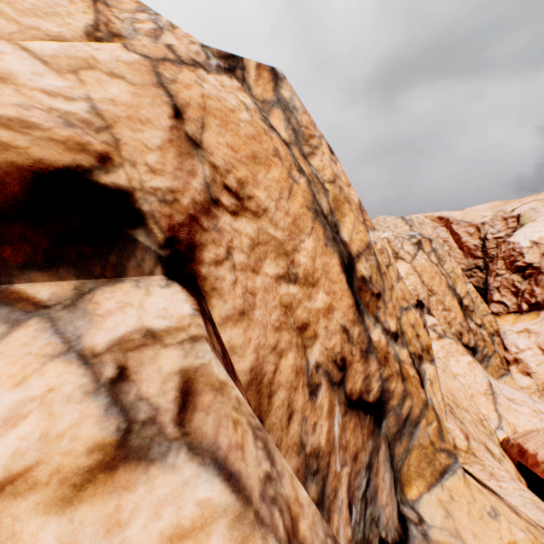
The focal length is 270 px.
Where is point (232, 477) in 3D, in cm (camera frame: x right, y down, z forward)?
(-31, 160, 213)

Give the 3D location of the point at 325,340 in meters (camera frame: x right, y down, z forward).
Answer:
(1.30, 1.68, 6.67)

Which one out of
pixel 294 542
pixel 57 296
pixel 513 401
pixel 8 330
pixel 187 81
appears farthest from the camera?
pixel 513 401

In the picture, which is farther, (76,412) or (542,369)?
(542,369)

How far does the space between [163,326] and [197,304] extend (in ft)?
1.78

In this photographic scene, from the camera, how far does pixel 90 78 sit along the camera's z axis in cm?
399

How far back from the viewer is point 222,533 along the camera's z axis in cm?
190

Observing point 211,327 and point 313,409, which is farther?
point 313,409

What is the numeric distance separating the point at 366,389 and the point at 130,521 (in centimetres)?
708

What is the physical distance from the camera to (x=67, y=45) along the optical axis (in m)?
4.07

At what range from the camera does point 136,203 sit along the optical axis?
369cm

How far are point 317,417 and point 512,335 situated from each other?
3600 cm

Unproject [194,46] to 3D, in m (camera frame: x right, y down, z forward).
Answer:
(-1.84, -5.38, 6.51)

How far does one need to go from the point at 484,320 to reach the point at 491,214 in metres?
20.2

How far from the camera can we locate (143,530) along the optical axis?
1.86 metres

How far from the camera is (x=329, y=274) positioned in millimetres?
7410

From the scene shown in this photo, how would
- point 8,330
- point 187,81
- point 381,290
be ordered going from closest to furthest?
point 8,330
point 187,81
point 381,290

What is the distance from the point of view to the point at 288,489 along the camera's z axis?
245cm

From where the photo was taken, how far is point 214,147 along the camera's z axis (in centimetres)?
548

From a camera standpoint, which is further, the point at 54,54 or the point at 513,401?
the point at 513,401

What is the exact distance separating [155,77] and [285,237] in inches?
155

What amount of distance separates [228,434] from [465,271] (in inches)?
2047

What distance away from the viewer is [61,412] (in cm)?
227
